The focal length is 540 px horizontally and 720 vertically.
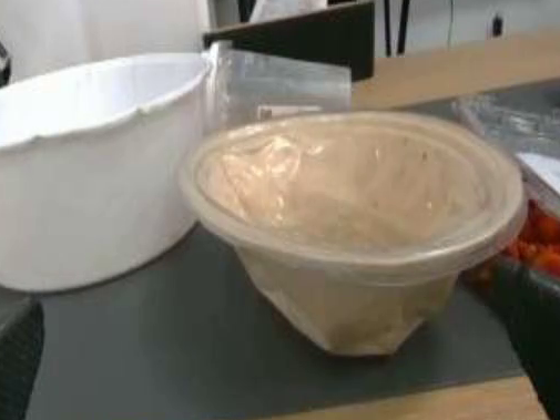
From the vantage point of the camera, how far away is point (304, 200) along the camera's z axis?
35.8 centimetres

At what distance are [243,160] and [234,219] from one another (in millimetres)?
121

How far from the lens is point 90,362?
0.999ft

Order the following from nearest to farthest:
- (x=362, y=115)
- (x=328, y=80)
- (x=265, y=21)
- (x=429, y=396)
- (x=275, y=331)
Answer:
(x=429, y=396) < (x=275, y=331) < (x=362, y=115) < (x=328, y=80) < (x=265, y=21)

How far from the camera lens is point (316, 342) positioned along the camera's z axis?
28.3 cm

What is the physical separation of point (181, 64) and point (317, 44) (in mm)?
298

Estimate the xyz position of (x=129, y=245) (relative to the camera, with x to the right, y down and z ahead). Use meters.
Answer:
(-0.109, 0.019, 0.379)

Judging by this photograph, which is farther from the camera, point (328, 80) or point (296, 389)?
point (328, 80)

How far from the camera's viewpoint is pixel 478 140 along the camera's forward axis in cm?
29.4

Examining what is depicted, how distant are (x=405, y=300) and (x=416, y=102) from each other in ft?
1.424

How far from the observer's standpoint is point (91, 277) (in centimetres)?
37.3

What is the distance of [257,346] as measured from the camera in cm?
30.3

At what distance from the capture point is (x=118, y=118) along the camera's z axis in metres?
0.336

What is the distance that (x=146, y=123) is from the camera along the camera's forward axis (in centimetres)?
35.5

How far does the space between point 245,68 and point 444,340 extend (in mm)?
299

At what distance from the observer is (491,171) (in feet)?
0.876

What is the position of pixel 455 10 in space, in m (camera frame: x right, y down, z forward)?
(0.876, -0.754, 2.891)

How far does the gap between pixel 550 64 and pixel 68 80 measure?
0.569 metres

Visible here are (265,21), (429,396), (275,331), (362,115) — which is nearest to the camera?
(429,396)

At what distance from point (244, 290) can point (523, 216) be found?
0.578ft

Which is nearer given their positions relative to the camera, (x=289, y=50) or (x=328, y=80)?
(x=328, y=80)

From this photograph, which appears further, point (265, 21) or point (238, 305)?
point (265, 21)

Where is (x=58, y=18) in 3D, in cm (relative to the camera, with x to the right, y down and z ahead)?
(-33.3, -21.6, 78.7)
